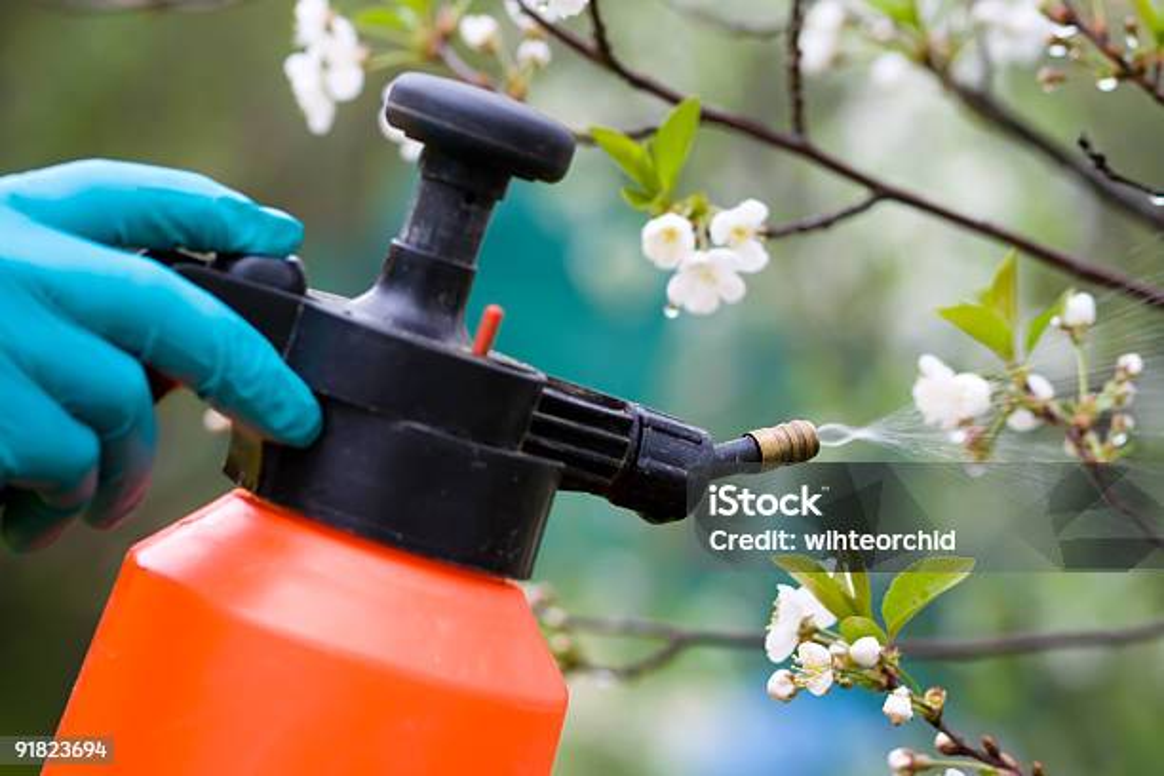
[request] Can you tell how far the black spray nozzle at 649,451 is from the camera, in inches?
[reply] about 30.2 in
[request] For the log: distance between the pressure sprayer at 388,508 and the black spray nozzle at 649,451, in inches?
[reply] about 3.6 in
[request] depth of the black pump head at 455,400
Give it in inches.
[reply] about 28.3 in
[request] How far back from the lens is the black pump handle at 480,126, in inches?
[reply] about 28.3 in
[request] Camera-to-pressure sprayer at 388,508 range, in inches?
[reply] about 28.2 in
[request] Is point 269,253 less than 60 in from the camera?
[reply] yes
